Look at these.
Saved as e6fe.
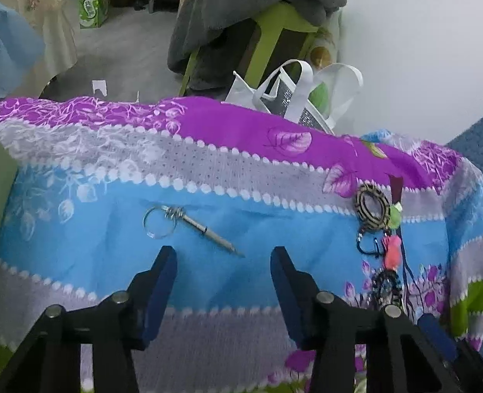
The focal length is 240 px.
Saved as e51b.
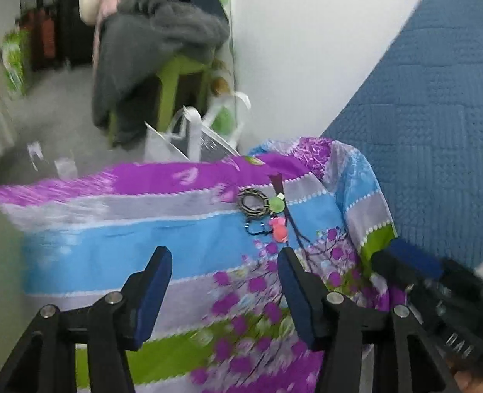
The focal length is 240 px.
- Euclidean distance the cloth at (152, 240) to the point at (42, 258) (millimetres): 133
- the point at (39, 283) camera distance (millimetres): 168
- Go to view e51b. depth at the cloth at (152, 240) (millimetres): 247
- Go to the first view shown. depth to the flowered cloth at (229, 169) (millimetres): 166
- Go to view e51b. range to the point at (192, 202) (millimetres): 300
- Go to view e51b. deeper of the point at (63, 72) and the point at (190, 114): point at (63, 72)
